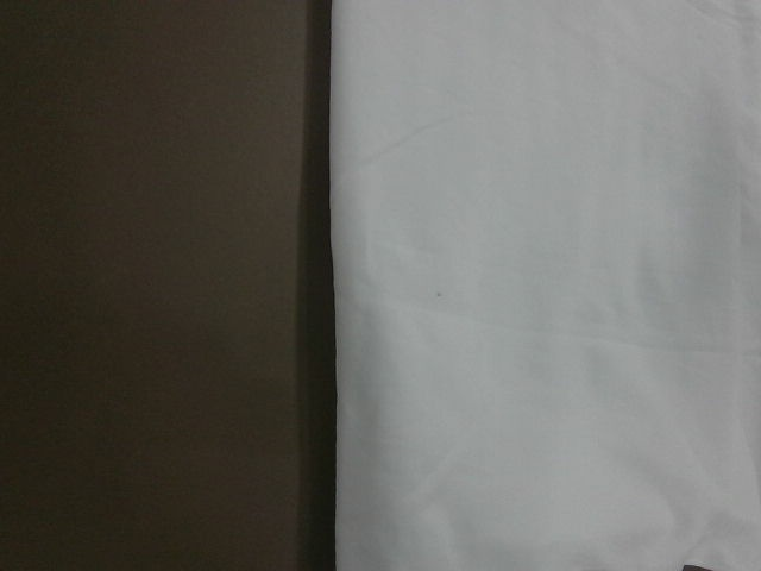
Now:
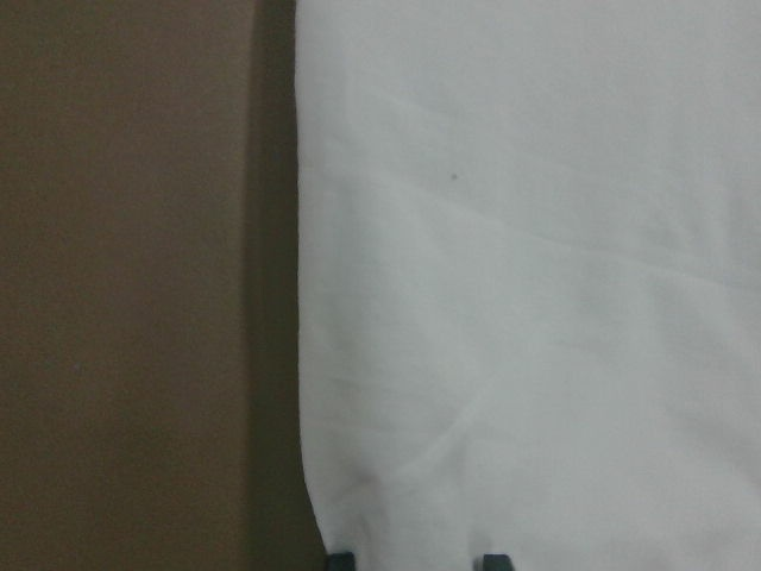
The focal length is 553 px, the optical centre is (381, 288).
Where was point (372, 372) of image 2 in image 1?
[381, 432]
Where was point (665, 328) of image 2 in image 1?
[595, 385]
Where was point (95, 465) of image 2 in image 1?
[199, 506]
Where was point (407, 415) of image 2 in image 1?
[405, 462]
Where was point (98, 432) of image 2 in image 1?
[201, 483]
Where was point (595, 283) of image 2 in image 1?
[540, 355]
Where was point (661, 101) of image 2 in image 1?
[590, 210]
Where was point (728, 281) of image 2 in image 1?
[645, 344]
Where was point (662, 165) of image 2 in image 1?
[592, 260]
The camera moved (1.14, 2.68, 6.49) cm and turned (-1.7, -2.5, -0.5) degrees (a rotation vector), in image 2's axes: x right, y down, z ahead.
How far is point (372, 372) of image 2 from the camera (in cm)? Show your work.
In image 1: (381, 432)
Lens distortion: small
With the camera's turn undone = (381, 432) rotated by (1.7, 2.5, 0.5) degrees = (404, 415)
Parallax in y = 415 - 372 = 43 px
Pixels from centre = 415 - 288 = 127 px
Depth = (focal length · move down - pixels from centre · move ahead) / parallax = (553 · 2.68 - 127 · 6.49) / 43 = (1482.04 - 824.23) / 43 = 657.81 / 43 = 15.3 cm
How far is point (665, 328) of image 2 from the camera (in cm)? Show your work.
In image 1: (595, 385)
Lens distortion: small
With the camera's turn undone = (595, 385) rotated by (1.7, 2.5, 0.5) degrees = (621, 372)
Parallax in x = 621 - 665 = -44 px
Pixels from centre = 621 - 381 = 240 px
Depth = (focal length · move right - pixels from centre · move ahead) / parallax = (553 · 1.14 - 240 · 6.49) / (-44) = (630.42 - 1557.6) / (-44) = -927.18 / (-44) = 21.1 cm
